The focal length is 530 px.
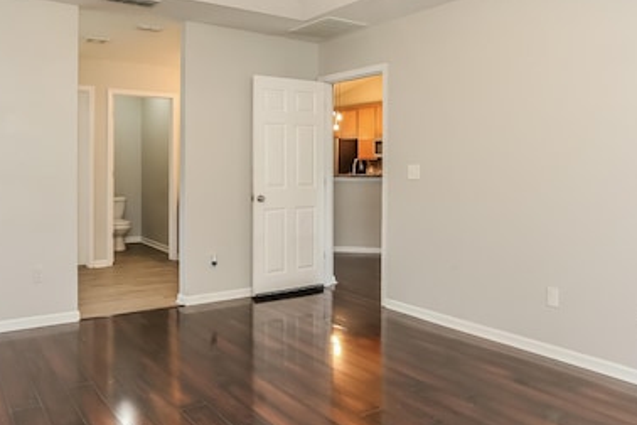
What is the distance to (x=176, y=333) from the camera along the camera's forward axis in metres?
3.91

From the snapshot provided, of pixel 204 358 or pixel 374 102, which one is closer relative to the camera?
pixel 204 358

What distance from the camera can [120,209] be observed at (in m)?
7.49

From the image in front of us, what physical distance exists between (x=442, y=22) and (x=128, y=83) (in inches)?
153

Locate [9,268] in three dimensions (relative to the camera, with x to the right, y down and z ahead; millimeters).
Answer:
(-2321, 420, 3813)

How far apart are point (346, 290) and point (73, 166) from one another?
9.37 feet

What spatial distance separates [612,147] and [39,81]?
13.0ft

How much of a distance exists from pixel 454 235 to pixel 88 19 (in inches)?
141

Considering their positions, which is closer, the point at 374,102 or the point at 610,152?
the point at 610,152

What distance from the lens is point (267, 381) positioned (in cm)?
309

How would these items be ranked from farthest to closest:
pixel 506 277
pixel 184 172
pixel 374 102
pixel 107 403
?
pixel 374 102
pixel 184 172
pixel 506 277
pixel 107 403

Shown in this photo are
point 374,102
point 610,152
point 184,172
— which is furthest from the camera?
point 374,102

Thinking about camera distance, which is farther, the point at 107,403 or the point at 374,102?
the point at 374,102

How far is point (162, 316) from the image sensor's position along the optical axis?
433 centimetres

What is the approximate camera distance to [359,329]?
416 centimetres

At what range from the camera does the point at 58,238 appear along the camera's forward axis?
402 cm

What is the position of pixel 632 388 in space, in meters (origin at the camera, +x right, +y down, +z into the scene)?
(1.74, 0.97, 3.22)

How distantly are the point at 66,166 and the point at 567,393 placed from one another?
146 inches

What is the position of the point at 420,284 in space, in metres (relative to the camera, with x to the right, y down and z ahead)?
(0.83, 0.58, 4.56)

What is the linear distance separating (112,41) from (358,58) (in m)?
2.52

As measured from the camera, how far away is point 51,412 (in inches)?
103

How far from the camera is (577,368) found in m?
3.51

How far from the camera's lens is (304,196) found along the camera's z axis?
5.30 m
